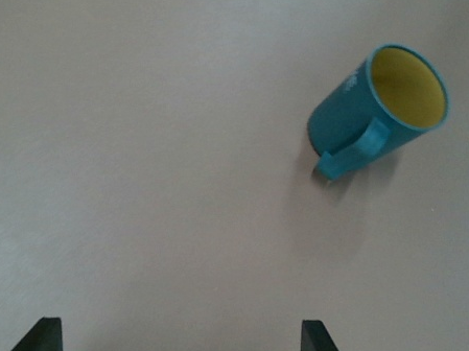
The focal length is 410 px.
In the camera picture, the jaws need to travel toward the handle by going up.
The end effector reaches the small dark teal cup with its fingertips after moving 17.9 centimetres to the right, 11.2 centimetres up and 21.3 centimetres forward.
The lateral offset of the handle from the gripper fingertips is 12.7 centimetres to the right.
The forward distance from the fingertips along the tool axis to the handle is 15.5 centimetres.
